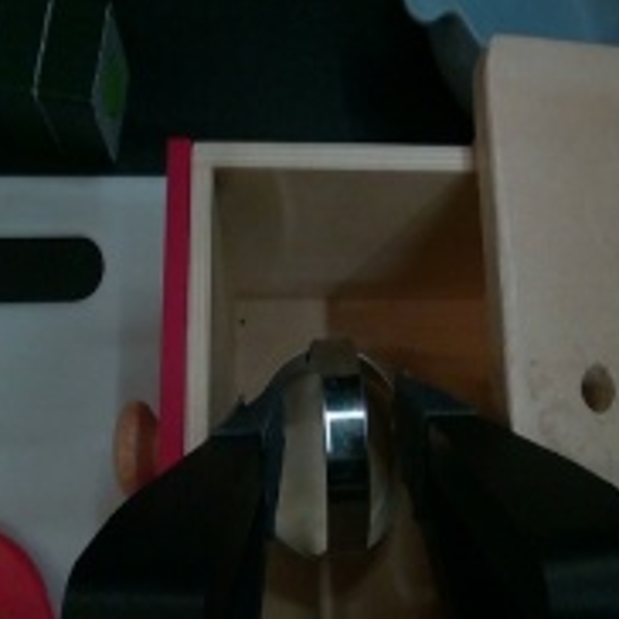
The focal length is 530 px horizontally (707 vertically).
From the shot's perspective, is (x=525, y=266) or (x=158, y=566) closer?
(x=158, y=566)

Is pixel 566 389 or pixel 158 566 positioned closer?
pixel 158 566

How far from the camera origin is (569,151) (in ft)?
0.417

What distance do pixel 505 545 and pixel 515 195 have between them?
6.5 centimetres

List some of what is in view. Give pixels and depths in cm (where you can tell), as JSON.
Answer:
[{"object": "wooden box", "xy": [610, 253], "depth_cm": 12.2}, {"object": "round metal cutter", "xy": [338, 484]}, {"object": "white cutting board", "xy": [15, 372]}]

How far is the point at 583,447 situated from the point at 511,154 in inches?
2.05

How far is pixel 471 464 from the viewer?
9.5 centimetres

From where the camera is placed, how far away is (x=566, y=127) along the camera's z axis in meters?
0.128

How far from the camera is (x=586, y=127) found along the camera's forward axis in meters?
0.129

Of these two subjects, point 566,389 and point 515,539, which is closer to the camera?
point 515,539

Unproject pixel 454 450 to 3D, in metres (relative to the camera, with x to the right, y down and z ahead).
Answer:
(0.028, 0.020, 0.101)

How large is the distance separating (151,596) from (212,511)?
17 mm

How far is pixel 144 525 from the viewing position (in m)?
0.080

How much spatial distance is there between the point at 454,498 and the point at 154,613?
59 millimetres

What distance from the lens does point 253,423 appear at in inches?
4.55

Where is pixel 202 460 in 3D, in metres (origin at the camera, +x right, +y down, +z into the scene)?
(-0.020, 0.021, 0.100)

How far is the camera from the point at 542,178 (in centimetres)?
12.5

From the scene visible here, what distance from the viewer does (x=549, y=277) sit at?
0.391ft
